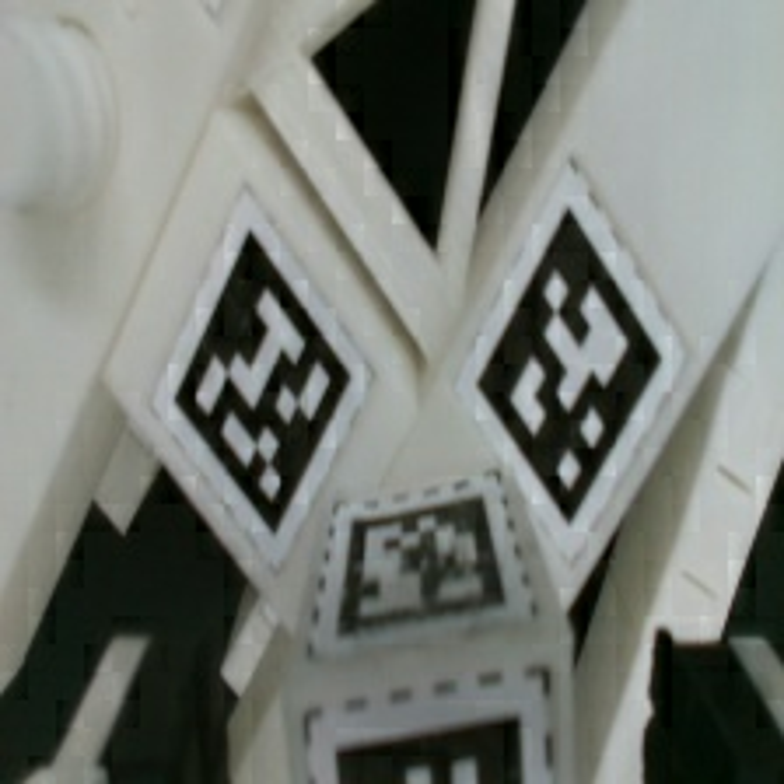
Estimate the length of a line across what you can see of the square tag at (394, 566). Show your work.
Actual size ≈ 2.4 cm
Edge pixels: (322, 580), (515, 545)
Size in pixels = √((515 - 322)² + (580 - 545)²) = 196 px
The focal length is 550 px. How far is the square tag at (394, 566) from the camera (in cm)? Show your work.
Depth = focal length × actual size / size in pixels = 550 × 2.4 / 196 = 6.7 cm
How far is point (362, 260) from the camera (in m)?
0.090
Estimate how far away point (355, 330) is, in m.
0.084
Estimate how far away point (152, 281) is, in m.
0.083
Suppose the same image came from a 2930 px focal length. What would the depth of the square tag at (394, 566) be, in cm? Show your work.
Depth = focal length × actual size / size in pixels = 2930 × 2.4 / 196 = 35.9 cm
